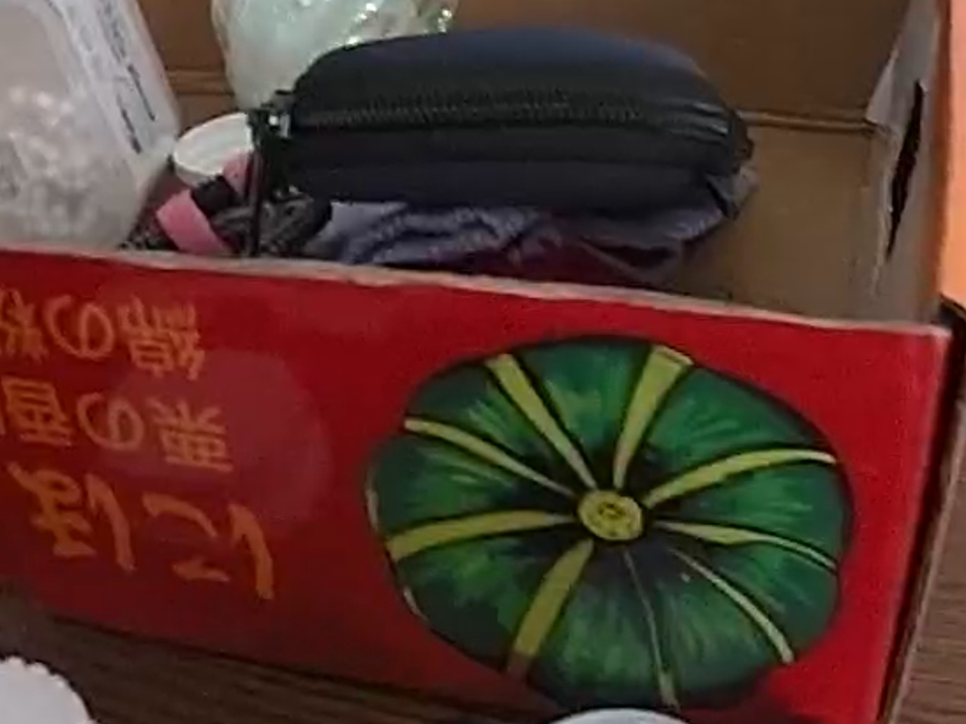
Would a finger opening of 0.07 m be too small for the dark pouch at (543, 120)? no
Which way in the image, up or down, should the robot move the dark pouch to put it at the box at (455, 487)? down
